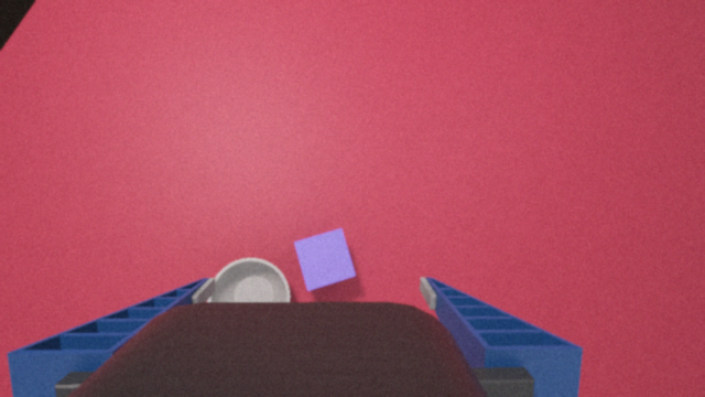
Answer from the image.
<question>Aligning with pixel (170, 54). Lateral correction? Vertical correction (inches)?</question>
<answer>7.8 inches left; 6.7 inches up</answer>
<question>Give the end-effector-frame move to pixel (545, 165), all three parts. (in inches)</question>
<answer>10.9 inches right; 1.3 inches up; 12.9 inches forward</answer>
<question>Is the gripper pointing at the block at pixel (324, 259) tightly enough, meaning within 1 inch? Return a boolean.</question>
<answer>False</answer>
